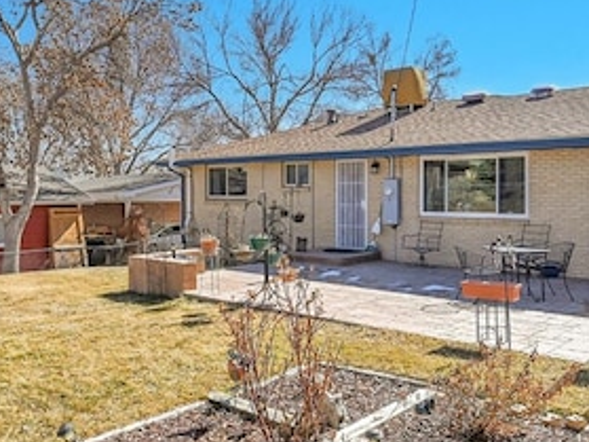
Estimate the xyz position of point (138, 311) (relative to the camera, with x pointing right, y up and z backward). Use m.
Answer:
(-2.28, -1.30, -8.97)

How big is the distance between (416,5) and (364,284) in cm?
511

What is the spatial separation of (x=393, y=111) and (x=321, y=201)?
2.82 meters

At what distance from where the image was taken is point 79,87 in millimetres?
15691

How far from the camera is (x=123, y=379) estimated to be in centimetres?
570

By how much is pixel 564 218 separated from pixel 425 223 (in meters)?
2.76

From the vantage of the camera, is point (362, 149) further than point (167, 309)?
Yes

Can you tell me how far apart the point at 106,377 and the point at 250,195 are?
10953mm

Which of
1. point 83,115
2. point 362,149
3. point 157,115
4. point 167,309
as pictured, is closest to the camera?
point 167,309

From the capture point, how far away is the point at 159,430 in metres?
4.53

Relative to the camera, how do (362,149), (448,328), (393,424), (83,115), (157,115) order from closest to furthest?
1. (393,424)
2. (448,328)
3. (362,149)
4. (83,115)
5. (157,115)

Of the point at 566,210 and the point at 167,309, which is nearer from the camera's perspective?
the point at 167,309

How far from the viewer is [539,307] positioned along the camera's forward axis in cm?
886

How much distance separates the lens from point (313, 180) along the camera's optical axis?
49.9ft

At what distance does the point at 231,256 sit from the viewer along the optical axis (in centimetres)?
1474

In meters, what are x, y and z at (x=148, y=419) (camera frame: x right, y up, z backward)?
(-1.11, -1.49, -4.71)

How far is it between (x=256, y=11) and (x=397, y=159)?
21.4 metres

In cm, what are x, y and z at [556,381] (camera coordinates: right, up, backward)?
(214, -130, -531)

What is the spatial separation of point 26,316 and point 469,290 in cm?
618

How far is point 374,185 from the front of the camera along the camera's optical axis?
46.2 feet

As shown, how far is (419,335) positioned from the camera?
288 inches

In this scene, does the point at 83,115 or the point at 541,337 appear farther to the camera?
the point at 83,115

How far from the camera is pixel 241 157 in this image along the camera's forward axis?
15.7 meters
